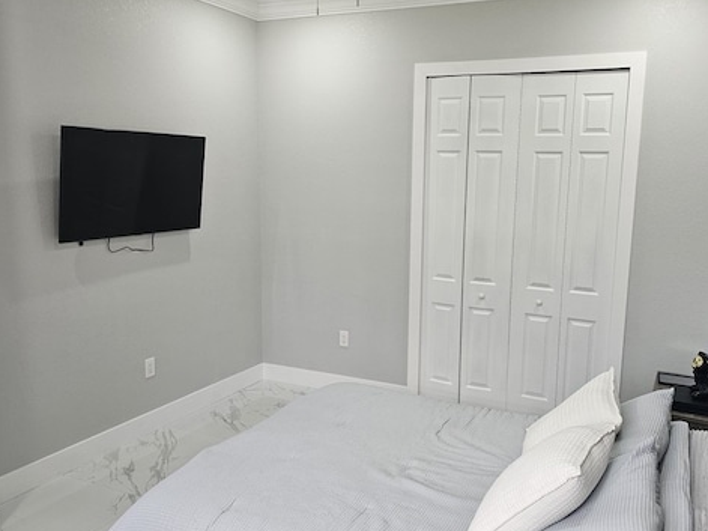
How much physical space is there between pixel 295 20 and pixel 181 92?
0.99 meters

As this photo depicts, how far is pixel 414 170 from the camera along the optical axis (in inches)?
166

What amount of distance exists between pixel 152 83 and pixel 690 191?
309cm

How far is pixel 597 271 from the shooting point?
12.3 feet

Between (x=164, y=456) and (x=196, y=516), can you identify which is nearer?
(x=196, y=516)

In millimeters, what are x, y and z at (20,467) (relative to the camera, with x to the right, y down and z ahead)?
(-1629, 989, 3324)

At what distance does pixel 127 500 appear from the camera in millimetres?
3294

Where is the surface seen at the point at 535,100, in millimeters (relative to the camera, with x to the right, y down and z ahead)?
(1076, -976, 3816)

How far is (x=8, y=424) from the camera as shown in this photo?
3251 millimetres

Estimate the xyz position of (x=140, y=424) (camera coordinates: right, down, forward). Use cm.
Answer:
(-126, 95, 399)

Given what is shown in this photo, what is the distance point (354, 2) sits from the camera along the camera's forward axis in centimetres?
425

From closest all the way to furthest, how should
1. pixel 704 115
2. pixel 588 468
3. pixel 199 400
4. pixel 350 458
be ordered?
pixel 588 468 → pixel 350 458 → pixel 704 115 → pixel 199 400

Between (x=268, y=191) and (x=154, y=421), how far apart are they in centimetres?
175

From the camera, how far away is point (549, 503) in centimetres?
171

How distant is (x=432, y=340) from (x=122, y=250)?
199 centimetres

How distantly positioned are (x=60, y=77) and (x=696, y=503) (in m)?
3.30

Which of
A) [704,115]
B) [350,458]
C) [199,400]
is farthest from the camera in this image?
[199,400]

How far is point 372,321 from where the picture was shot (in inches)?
179

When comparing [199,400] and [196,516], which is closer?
[196,516]

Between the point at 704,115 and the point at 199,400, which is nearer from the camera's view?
the point at 704,115

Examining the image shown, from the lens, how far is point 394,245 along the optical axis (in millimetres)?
4385

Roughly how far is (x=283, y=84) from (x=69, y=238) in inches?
75.2

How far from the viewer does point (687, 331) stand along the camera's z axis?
356 centimetres
